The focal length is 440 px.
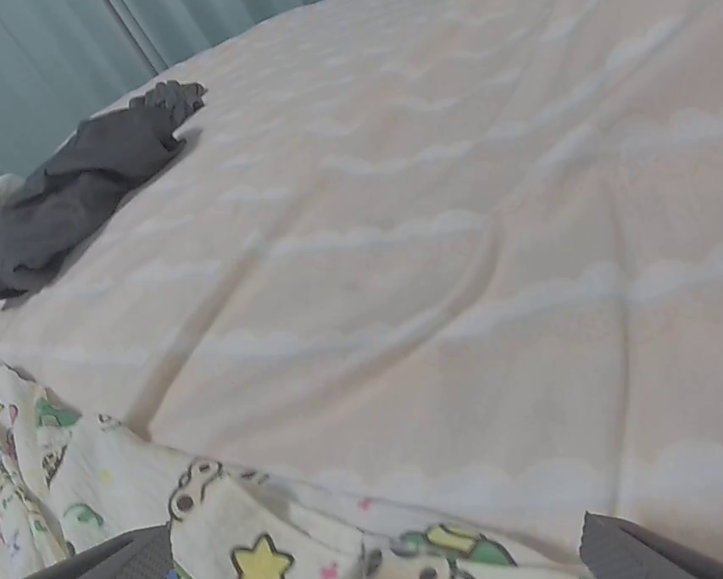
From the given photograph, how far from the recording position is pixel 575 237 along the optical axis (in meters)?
0.18

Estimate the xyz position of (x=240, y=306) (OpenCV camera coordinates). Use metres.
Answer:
(-0.074, 0.010, 0.264)

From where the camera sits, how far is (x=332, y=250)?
263 mm

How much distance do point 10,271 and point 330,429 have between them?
46.0 cm

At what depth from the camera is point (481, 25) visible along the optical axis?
0.39m

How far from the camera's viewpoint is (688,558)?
0.06 meters

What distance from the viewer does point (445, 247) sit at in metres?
0.22

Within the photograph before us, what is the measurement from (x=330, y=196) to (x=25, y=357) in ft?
1.11

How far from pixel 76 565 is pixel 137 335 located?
26.0 centimetres

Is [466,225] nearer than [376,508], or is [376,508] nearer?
[376,508]

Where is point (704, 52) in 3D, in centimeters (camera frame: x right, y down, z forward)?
(16.7, -11.8, 16.6)

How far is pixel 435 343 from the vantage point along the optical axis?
0.616 feet

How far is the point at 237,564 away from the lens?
131 mm

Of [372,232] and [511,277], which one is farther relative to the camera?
[372,232]

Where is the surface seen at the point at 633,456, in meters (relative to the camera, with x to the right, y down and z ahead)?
(0.089, 0.054, 0.124)

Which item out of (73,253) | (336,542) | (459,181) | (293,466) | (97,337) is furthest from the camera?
(73,253)

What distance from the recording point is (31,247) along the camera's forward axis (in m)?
0.43

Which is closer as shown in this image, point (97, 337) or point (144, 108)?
point (97, 337)

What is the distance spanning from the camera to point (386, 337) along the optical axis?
0.20 metres

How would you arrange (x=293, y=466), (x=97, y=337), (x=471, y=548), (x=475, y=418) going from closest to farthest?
(x=471, y=548), (x=475, y=418), (x=293, y=466), (x=97, y=337)

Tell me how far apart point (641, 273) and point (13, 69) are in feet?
7.94

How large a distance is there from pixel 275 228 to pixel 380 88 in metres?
0.18

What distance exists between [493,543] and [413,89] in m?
0.35
